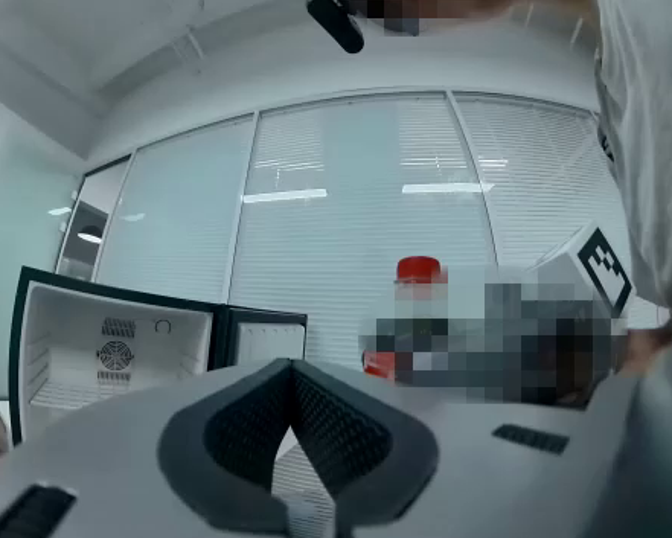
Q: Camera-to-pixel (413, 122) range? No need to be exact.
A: About 980 mm.
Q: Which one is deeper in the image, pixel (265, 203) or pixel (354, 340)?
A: Pixel (265, 203).
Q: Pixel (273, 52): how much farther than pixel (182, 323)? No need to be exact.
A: About 645 mm.
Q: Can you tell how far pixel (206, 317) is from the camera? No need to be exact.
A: About 449 mm.
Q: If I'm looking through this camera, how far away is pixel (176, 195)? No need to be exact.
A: About 1025 mm.
